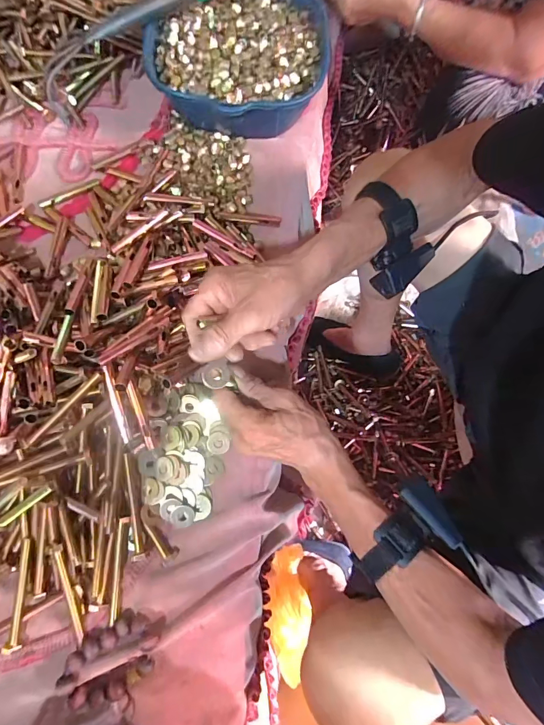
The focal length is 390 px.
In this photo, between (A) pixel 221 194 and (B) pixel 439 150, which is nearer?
(B) pixel 439 150

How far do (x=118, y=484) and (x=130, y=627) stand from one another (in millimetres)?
135

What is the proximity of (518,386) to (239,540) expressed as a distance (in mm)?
364

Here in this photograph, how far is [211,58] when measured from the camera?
19.19 inches

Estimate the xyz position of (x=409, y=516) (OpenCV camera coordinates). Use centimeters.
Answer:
(13.2, 14.8, 37.6)

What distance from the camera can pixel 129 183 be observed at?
519mm

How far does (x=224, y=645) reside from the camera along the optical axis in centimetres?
38.4

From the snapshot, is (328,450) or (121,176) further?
(121,176)

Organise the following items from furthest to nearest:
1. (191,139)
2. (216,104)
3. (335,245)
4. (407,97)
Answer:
(407,97) → (191,139) → (216,104) → (335,245)

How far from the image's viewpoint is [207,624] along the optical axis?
388mm

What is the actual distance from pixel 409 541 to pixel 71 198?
573 millimetres

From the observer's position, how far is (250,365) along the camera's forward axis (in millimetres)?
451

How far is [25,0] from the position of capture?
1.751 feet

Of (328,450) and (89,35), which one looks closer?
(328,450)

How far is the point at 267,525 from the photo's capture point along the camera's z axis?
0.417 meters

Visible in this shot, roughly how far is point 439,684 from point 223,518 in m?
0.236

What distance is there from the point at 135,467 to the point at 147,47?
0.523 meters

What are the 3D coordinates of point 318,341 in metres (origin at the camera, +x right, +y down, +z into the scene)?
(0.107, -0.049, 0.913)

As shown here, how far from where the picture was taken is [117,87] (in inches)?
22.10

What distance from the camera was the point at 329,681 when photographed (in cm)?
33.7

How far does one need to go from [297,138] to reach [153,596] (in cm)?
58.7

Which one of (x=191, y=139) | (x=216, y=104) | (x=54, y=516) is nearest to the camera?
(x=54, y=516)

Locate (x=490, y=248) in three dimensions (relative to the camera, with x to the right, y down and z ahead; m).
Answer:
(0.255, -0.133, 0.459)
